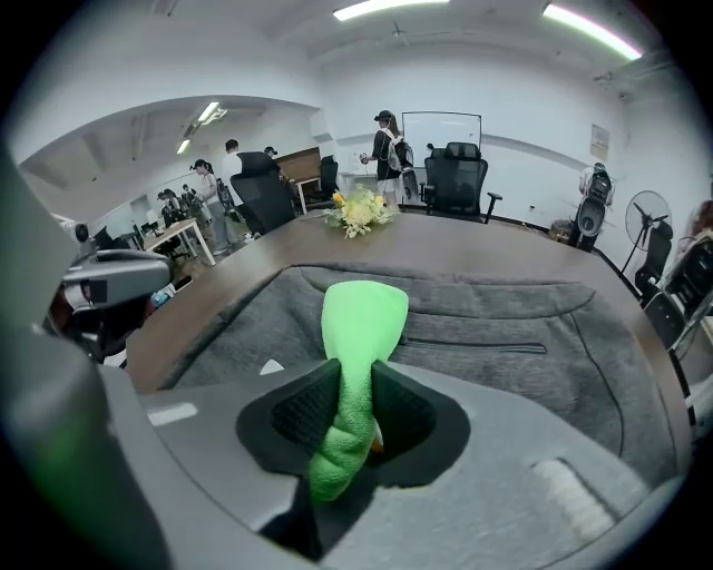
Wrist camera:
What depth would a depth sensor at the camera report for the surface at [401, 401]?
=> Somewhere near 0.07 m.
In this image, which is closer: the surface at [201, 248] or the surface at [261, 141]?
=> Closer: the surface at [201, 248]
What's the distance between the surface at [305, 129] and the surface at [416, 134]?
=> Estimated: 2.39 m.
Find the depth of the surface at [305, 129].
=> Around 2.85 m.
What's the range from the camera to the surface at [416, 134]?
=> Close to 2.04 m.
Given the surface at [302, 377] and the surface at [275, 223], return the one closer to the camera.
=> Going with the surface at [302, 377].
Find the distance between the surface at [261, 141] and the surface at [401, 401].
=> Somewhere around 5.44 m.
